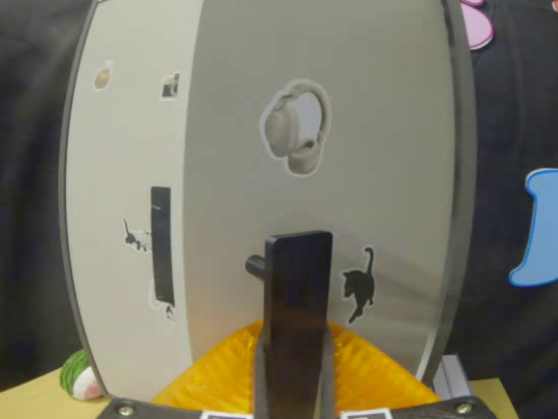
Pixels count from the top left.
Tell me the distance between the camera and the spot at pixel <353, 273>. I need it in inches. ~6.4 inches
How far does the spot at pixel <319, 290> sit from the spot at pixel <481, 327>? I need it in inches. ~28.8 inches
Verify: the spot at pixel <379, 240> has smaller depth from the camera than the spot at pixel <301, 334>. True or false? False
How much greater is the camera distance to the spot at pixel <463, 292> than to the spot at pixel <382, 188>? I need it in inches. ~18.1 inches
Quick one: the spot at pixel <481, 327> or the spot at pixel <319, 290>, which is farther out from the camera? The spot at pixel <481, 327>
